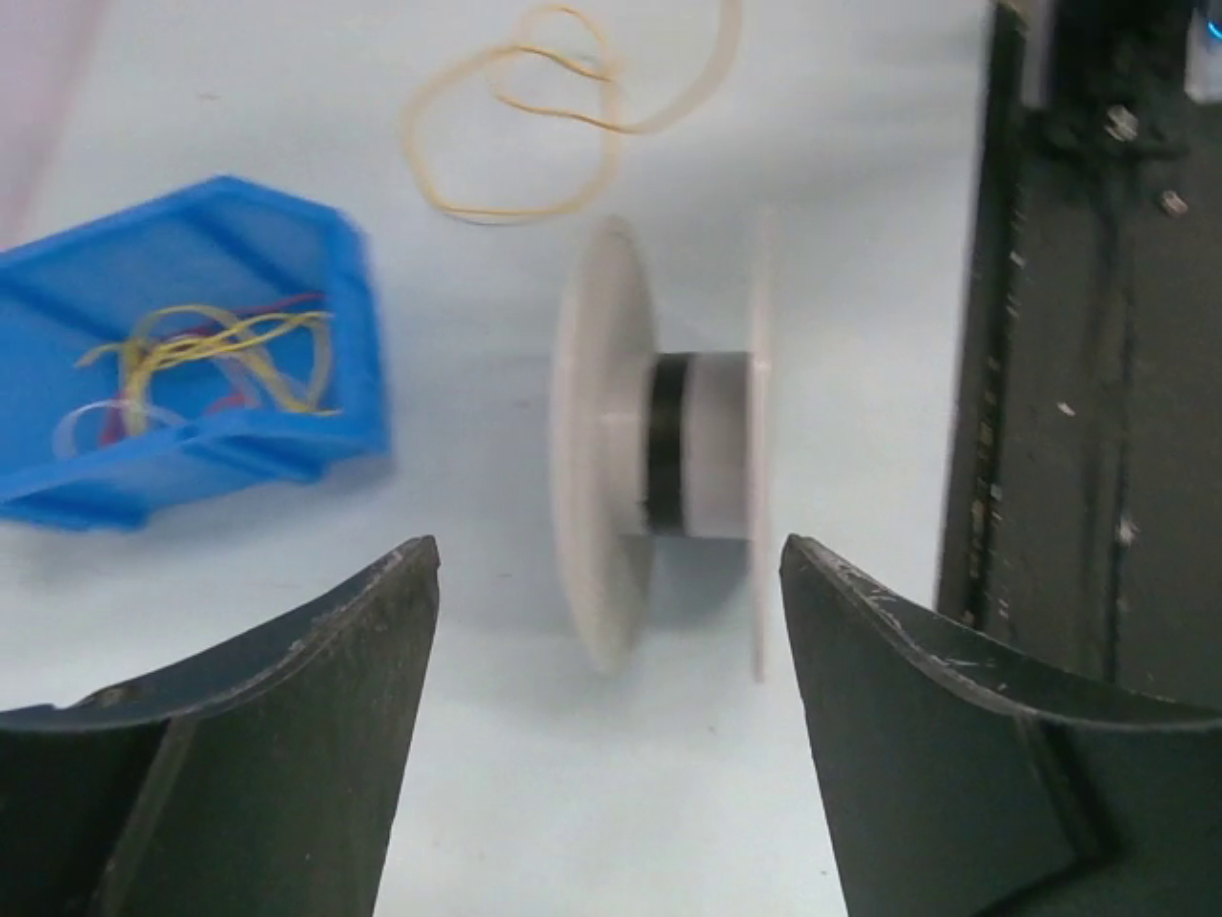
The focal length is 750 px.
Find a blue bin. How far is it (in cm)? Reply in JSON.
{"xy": [239, 247], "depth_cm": 45.5}
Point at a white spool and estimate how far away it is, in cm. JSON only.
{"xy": [659, 434], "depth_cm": 29.9}
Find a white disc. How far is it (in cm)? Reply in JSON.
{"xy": [604, 344], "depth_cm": 29.8}
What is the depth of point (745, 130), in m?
0.477
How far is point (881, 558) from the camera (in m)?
0.399
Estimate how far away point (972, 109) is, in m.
0.449
